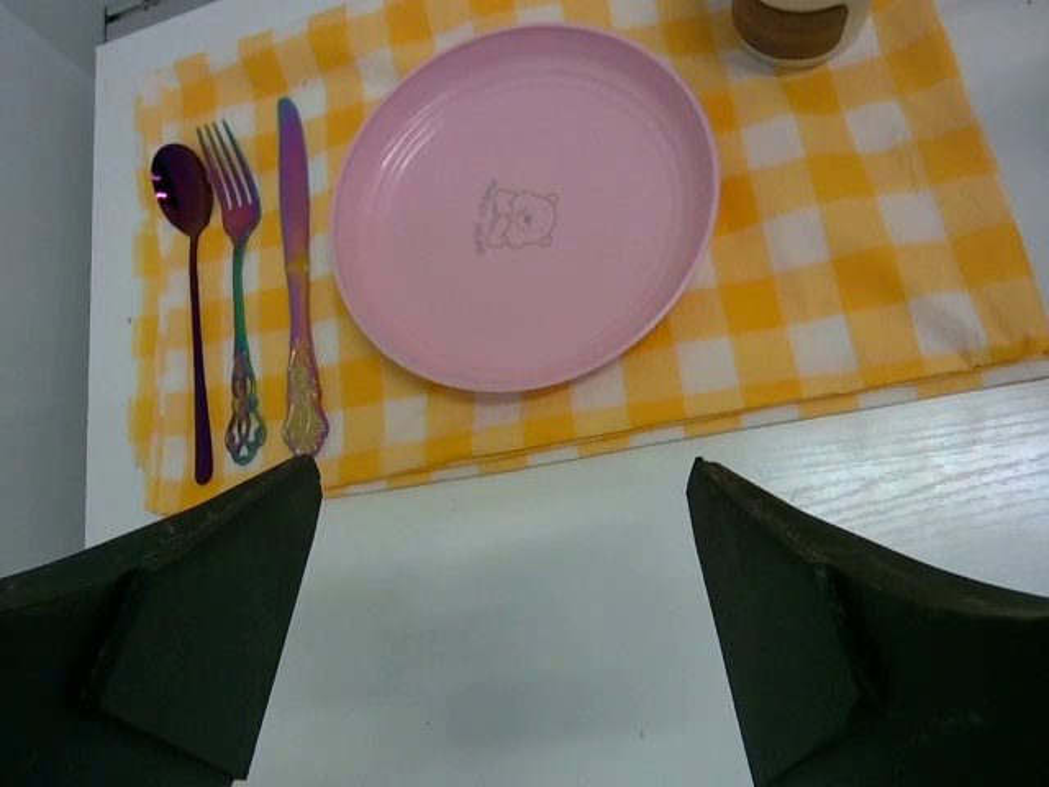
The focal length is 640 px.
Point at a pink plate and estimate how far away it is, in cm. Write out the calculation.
Location: (526, 205)
Edge pixels: (399, 363), (646, 54)
Apparent size = sqrt((646 - 399)**2 + (363 - 54)**2) = 396 px
Real size ~ 19.9 cm
Distance from the camera = focal length * real size / apparent size = 640 * 19.9 / 396 = 32.2 cm
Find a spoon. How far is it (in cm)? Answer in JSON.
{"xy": [181, 184], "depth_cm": 39.1}
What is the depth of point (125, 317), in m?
0.404
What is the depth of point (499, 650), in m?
0.303
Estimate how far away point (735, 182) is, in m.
0.312
